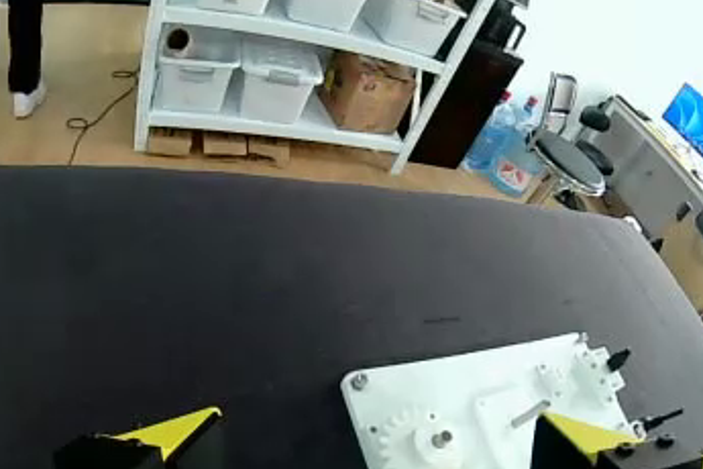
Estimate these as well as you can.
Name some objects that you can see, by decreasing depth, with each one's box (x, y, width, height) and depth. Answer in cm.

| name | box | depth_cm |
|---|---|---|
| large water bottle | [463, 92, 55, 79] | 194.7 |
| large water bottle | [489, 96, 53, 100] | 187.3 |
| white metal shelf | [151, 75, 252, 78] | 158.8 |
| brown cardboard box | [320, 51, 96, 84] | 155.8 |
| white plastic storage bin | [240, 39, 84, 83] | 134.0 |
| white plastic storage bin | [155, 31, 85, 81] | 125.1 |

